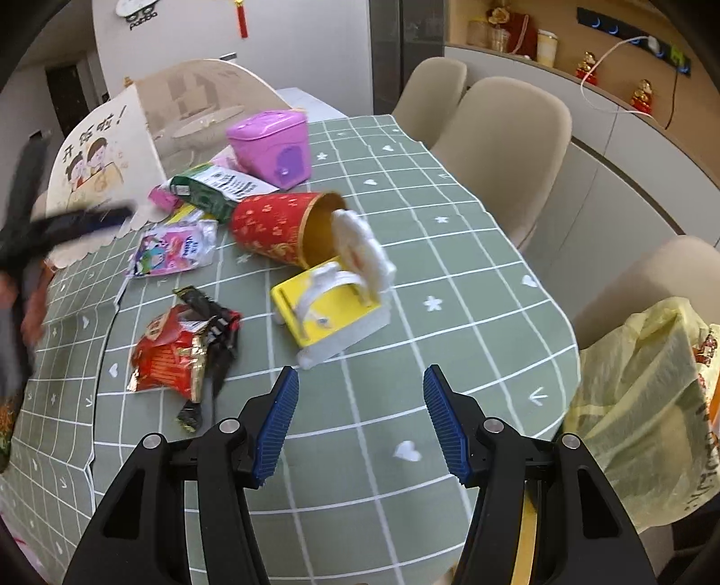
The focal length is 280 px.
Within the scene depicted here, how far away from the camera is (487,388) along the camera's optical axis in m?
0.17

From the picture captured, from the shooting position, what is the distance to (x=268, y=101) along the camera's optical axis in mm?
489

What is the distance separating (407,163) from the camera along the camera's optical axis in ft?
1.13

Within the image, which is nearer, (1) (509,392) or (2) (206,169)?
(1) (509,392)

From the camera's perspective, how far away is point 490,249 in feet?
0.79

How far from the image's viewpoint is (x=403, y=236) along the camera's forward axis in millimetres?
253

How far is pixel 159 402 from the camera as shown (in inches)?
6.48

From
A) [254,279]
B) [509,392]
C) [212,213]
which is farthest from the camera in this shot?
[212,213]

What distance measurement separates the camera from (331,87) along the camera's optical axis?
4.912ft

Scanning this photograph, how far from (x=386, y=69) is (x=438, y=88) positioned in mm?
779

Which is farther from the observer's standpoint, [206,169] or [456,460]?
[206,169]

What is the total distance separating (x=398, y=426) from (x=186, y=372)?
14.0cm

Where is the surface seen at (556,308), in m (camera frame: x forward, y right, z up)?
(0.197, 0.171, -0.004)

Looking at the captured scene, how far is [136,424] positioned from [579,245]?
1.07m

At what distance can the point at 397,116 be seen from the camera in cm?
109.1

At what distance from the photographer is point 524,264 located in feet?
0.75

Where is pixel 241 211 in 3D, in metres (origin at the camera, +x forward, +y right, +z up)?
(0.207, -0.098, 0.076)

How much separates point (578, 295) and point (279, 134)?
98.2 cm

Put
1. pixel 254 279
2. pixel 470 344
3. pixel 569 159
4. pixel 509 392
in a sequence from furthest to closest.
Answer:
pixel 569 159
pixel 254 279
pixel 470 344
pixel 509 392

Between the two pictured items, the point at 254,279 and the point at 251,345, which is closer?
the point at 251,345

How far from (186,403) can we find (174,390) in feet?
0.09

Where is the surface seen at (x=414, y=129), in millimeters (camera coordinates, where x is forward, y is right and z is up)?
(1051, 244, 777)

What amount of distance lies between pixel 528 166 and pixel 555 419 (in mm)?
680
